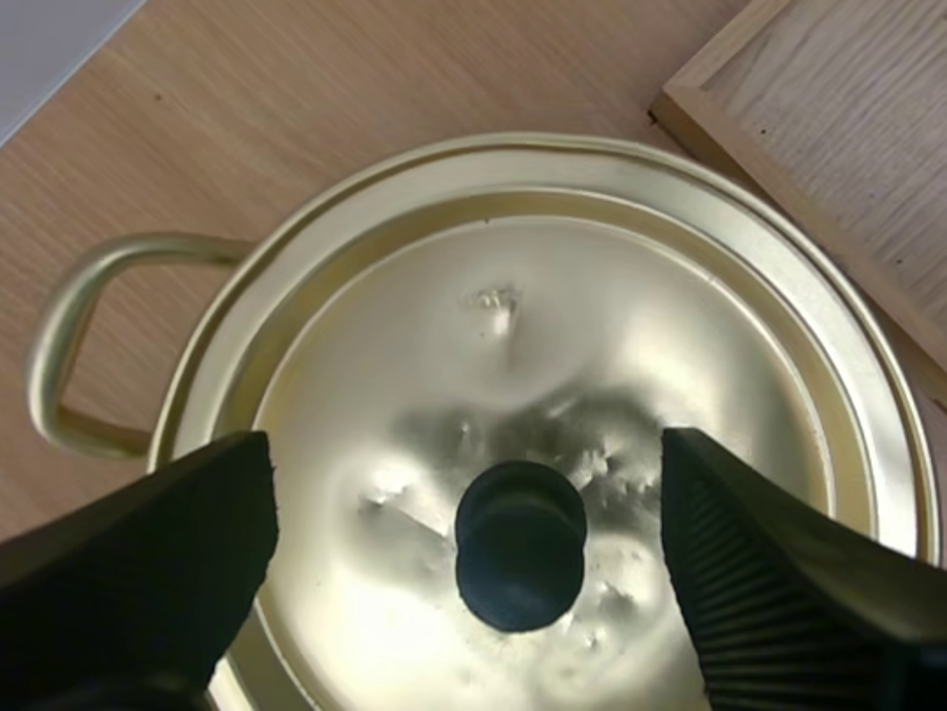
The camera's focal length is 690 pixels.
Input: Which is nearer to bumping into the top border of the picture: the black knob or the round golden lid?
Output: the round golden lid
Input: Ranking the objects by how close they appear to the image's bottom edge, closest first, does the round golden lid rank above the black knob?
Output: no
